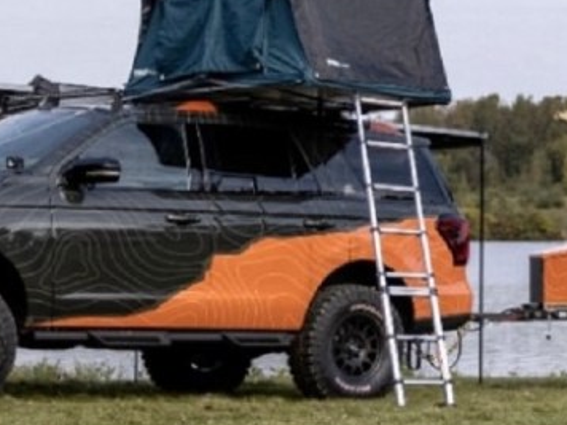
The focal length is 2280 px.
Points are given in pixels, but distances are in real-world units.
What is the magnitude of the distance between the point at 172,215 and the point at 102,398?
1.36m

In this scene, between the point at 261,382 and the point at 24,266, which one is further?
the point at 261,382

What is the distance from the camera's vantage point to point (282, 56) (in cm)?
1437

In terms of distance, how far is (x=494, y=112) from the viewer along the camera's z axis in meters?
50.5

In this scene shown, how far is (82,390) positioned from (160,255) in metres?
1.84

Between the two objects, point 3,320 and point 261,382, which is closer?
point 3,320

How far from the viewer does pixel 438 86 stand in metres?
15.2

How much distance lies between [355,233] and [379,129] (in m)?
1.04

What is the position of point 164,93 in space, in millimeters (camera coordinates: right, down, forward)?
(-778, -783, 14907)

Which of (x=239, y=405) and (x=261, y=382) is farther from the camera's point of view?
(x=261, y=382)

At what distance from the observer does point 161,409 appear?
13344 millimetres

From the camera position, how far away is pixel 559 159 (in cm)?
4558

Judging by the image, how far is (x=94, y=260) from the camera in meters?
13.7

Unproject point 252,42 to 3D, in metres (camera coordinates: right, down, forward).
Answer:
(-0.20, -1.09, 14.56)

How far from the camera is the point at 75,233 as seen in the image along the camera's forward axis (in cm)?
1364

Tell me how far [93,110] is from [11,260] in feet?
4.41

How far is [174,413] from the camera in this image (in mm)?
13118

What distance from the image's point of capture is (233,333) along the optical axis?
14.4 m

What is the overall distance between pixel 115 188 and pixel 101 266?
528mm

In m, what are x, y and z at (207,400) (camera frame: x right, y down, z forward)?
(-0.48, 1.20, 14.56)

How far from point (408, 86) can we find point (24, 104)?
101 inches
